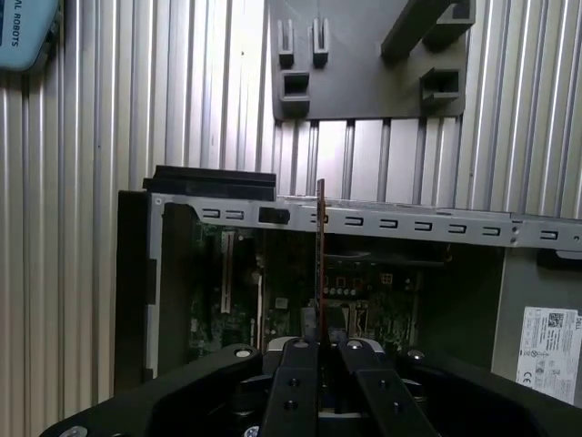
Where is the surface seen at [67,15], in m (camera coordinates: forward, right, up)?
(0.378, -0.238, 0.219)

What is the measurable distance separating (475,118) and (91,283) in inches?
18.27

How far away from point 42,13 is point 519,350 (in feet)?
1.649

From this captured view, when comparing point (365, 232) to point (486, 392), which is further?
point (365, 232)

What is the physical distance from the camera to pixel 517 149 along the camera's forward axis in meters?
0.389

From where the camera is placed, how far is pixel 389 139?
0.390m

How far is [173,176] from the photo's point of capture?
253mm

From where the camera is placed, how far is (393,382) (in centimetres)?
9.4

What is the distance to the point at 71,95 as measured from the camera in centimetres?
38.5

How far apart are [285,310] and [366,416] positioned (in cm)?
31.6

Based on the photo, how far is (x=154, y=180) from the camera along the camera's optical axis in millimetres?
243

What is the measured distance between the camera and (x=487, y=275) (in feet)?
0.870

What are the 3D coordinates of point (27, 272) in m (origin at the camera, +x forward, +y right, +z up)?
(0.405, -0.301, -0.057)

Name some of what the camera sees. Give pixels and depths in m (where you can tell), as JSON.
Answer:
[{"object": "grey tray", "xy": [364, 81], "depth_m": 0.380}, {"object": "ram", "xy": [320, 265]}]

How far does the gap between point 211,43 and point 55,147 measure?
20.5 cm

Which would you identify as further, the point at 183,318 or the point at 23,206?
the point at 23,206

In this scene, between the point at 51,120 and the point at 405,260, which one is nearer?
the point at 405,260

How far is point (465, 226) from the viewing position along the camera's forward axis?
0.228 meters
